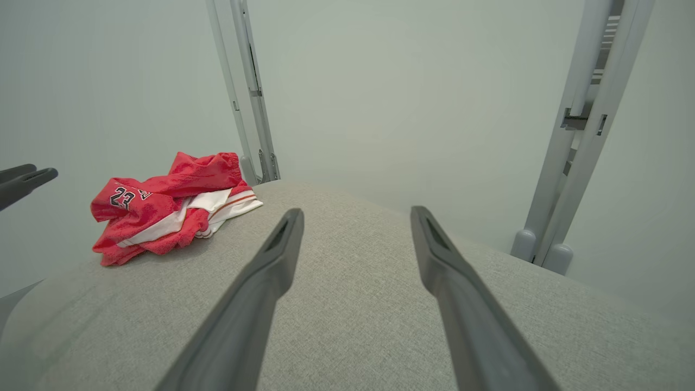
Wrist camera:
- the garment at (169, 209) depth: 367 millimetres
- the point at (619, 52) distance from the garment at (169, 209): 696 millimetres
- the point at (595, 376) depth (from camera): 201 millimetres
